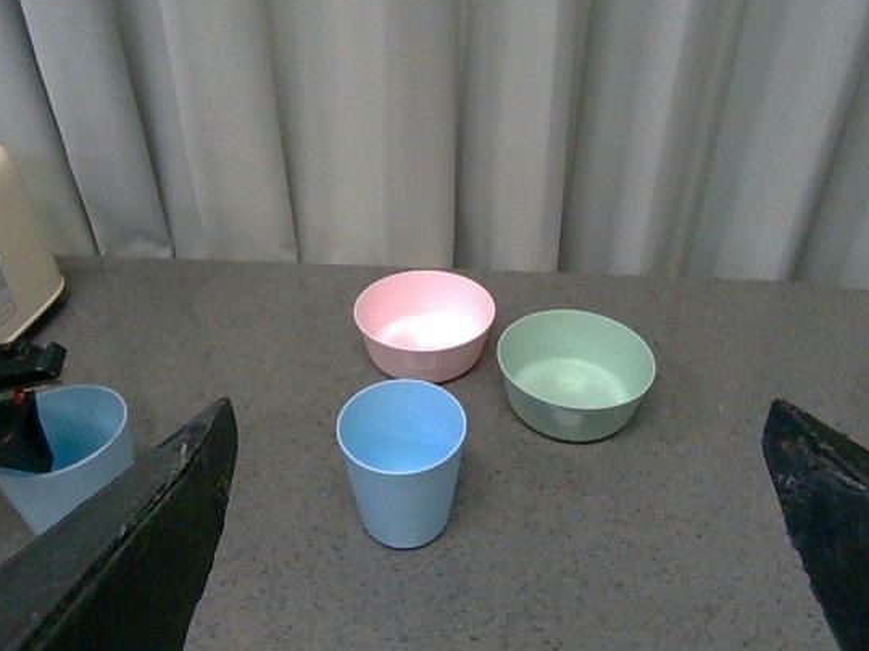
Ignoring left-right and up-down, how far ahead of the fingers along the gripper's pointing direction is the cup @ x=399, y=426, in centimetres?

24.2 centimetres.

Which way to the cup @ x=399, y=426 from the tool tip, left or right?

Left.

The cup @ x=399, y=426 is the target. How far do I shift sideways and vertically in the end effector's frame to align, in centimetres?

3.2 centimetres left / 23.2 centimetres down.

